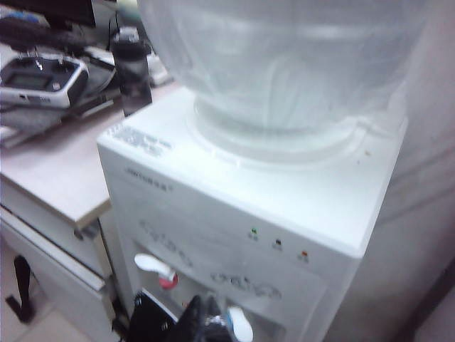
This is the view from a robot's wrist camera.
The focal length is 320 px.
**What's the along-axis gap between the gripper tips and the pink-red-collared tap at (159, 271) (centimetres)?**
22.6 cm

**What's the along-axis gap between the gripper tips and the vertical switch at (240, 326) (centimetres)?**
15.6 cm

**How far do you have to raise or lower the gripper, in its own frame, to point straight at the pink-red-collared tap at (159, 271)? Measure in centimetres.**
25.2 cm down

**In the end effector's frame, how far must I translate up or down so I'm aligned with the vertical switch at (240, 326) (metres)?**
0.256 m down

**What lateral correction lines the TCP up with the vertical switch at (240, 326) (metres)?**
0.016 m to the right

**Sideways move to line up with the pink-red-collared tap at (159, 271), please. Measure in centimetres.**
8.9 cm to the left

